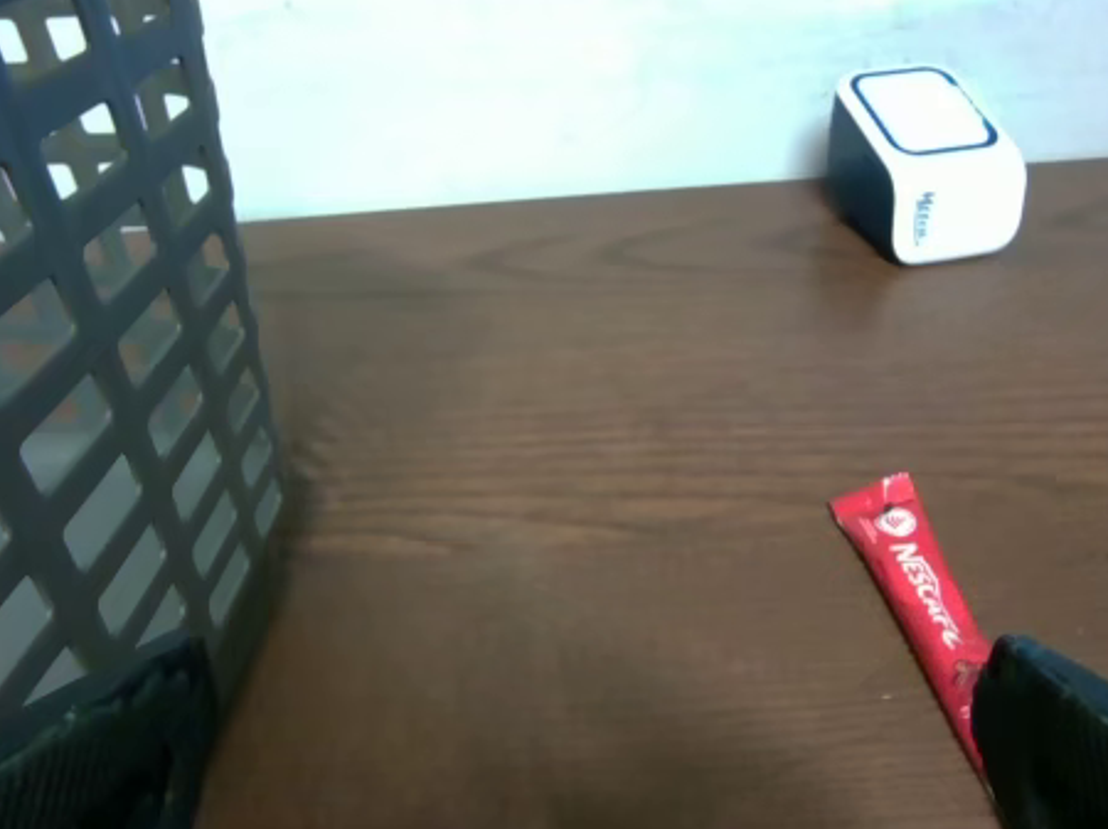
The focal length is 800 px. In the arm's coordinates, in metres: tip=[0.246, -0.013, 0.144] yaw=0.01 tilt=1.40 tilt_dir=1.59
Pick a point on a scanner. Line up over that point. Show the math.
Scanner: at (927, 161)
Spot straight below the gripper: below the image
Offset right in the image ≈ 0.189 m
Offset up in the image ≈ 0.392 m
Image right, in the arm's axes = (cos(yaw), sin(yaw)) = (cos(0.01), sin(0.01)) = (1.000, 0.010)
Image up, in the arm's axes = (-sin(yaw), cos(yaw)) = (-0.010, 1.000)
Move = offset right * image right + offset up * image up = 0.189 * (1.000, 0.010) + 0.392 * (-0.010, 1.000) = (0.185, 0.394) m
New position = tip + move = (0.246, -0.013) + (0.185, 0.394) = (0.431, 0.381) m
Length of the move = sqrt(0.185^2 + 0.394^2) = 0.435 m
Already lined up (within 0.02 m)? 0.435 >= 0.02, so no
